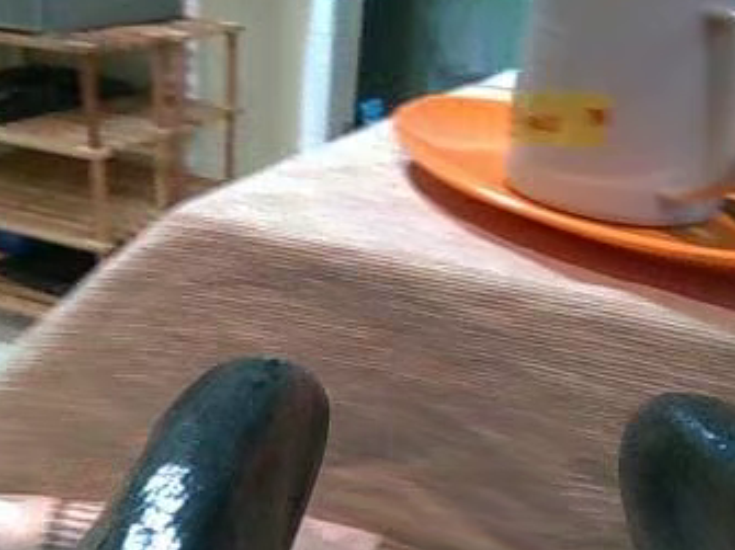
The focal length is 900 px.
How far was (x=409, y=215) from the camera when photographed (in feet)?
0.977

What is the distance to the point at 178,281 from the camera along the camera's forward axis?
285 millimetres

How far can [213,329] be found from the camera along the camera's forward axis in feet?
0.932

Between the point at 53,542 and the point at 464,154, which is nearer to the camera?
the point at 53,542

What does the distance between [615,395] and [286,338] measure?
102mm

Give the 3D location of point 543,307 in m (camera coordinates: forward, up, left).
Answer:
(0.247, -0.010, -0.049)

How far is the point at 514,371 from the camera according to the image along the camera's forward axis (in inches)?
9.86

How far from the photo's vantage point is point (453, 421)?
26.3 cm

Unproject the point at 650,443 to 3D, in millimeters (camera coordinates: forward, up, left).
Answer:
(97, -19, -32)

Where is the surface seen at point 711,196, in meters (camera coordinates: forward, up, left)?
(0.269, 0.024, -0.106)

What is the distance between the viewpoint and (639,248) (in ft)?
0.816

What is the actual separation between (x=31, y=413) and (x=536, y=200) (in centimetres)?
18.3

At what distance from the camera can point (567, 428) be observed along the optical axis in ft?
0.809

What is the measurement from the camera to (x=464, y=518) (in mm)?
269

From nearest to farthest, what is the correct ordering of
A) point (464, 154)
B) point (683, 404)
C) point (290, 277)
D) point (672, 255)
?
1. point (683, 404)
2. point (672, 255)
3. point (290, 277)
4. point (464, 154)

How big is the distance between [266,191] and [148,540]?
0.251 m

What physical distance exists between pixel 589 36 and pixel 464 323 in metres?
0.098

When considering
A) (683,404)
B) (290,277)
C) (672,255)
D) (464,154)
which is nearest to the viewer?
(683,404)

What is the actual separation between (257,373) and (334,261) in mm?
174

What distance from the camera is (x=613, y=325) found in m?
0.240

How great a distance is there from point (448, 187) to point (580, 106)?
6.4cm

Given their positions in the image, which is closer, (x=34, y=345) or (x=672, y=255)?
(x=672, y=255)

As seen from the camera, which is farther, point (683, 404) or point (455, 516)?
point (455, 516)
